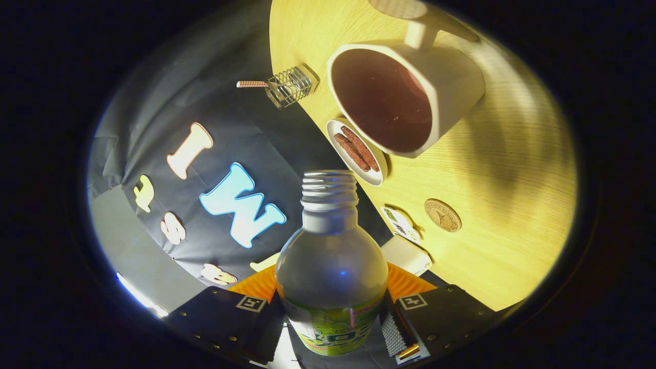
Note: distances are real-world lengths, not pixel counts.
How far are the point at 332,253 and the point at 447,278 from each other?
76.6 centimetres

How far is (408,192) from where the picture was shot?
373 millimetres

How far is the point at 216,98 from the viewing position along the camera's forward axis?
502 millimetres

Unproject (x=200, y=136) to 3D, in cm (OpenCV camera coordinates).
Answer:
(-58.6, -27.7, 53.2)

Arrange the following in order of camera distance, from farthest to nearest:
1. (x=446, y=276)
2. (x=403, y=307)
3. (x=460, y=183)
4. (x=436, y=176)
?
(x=446, y=276) → (x=436, y=176) → (x=460, y=183) → (x=403, y=307)

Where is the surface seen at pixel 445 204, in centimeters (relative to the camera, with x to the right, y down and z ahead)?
(20.7, 2.9, 26.2)

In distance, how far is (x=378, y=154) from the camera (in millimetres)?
330

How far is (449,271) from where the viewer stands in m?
0.45

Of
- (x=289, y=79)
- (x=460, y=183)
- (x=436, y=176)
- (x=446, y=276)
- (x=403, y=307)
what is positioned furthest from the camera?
(x=446, y=276)

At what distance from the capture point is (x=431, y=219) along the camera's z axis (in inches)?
13.53

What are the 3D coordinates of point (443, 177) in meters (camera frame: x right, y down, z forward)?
(0.174, -0.025, 0.223)

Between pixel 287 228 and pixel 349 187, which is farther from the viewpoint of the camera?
pixel 287 228

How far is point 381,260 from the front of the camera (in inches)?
3.32

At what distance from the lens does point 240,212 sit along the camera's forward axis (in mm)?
660

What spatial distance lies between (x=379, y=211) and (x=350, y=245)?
2.314 ft

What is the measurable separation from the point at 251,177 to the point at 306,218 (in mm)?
647

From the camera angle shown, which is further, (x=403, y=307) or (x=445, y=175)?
(x=445, y=175)

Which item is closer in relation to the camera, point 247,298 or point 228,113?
point 247,298

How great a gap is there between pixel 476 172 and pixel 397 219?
39.8 centimetres

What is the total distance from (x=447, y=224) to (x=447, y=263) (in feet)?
0.91

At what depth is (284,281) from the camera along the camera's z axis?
0.246ft

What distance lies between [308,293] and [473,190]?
24.3 centimetres

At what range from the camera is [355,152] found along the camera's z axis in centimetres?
43.1
